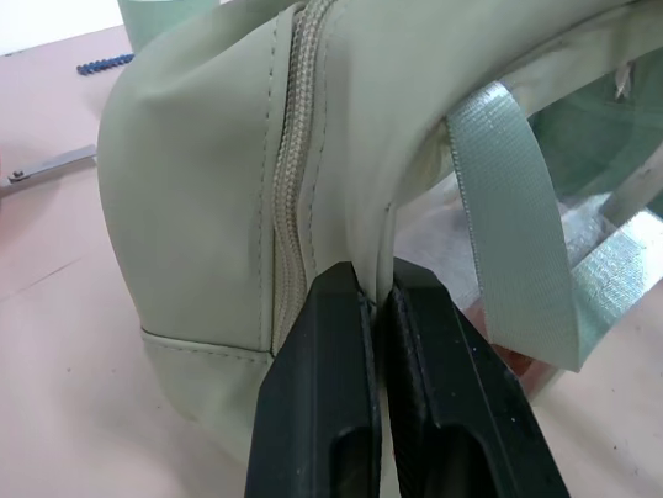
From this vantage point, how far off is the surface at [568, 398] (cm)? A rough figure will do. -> 21 cm
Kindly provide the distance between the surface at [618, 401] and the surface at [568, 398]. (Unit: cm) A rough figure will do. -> 2 cm
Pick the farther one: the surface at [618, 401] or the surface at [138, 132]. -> the surface at [618, 401]
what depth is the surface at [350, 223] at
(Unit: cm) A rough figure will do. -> 9 cm
